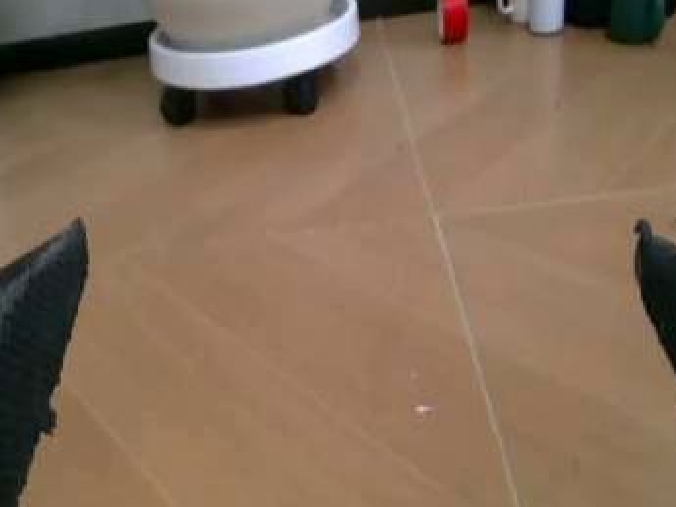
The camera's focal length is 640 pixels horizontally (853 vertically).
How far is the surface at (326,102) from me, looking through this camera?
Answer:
113.4cm
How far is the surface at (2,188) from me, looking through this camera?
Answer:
100.7cm
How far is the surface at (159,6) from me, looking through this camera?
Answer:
105.2cm
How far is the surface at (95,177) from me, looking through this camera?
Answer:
100.4cm
